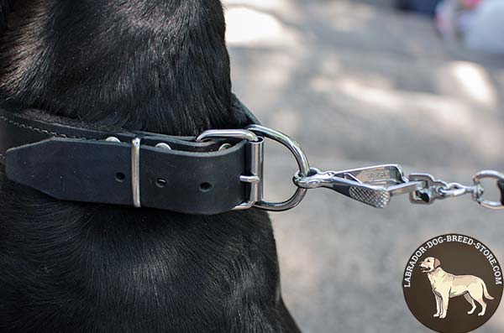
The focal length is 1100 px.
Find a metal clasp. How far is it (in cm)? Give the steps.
Pixel: (362, 183)
Endpoints: (293, 179), (421, 184)
Size in the image = √((421 - 293)² + (184 - 179)²) = 128 px
Physical size ≈ 7.3 cm
Distance from the camera = focal length · physical size / size in the image = 1100 · 7.3 / 128 = 62.7 cm
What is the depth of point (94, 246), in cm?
60.3
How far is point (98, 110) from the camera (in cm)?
60.0
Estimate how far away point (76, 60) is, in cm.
59.9
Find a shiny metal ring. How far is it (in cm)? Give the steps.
Pixel: (298, 159)
Endpoints: (279, 132), (291, 208)
Size in the image = √((291 - 279)² + (208 - 132)²) = 77 px
Physical size ≈ 4.4 cm
Distance from the camera = focal length · physical size / size in the image = 1100 · 4.4 / 77 = 62.9 cm
